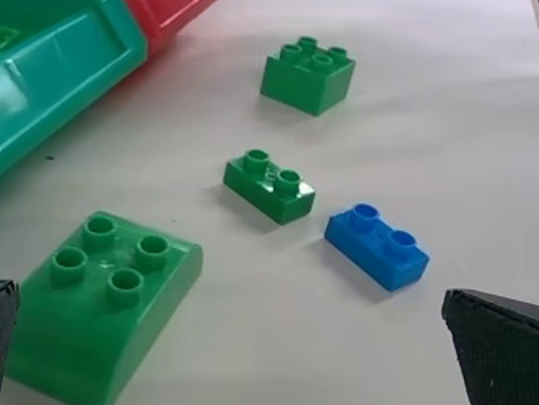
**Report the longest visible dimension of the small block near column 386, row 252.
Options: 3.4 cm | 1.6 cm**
3.4 cm

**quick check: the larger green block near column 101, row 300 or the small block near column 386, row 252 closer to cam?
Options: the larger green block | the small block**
the larger green block

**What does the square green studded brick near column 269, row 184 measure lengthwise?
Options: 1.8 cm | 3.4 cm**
3.4 cm

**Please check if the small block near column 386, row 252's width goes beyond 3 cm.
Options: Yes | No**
No

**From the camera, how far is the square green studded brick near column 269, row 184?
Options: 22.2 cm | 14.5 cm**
22.2 cm

